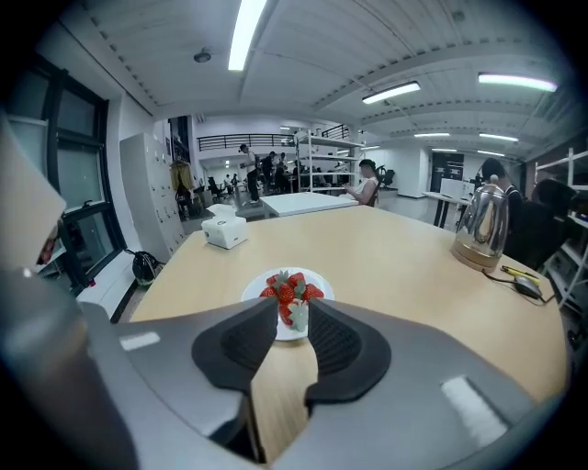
How far from the camera would you say the surface at 300,184 is? (in cm) Roughly is fine. Just the number.
357
Out of the surface at 281,254 and the surface at 371,189, which is closer in?
surface at 281,254
Can you estimate how far the surface at 303,165 is from the surface at 332,346? (in cm) Roughly is fine. Just the number.
387
Is the surface at 288,309 farther from the camera than the surface at 332,346, or is it the other way around?
surface at 288,309
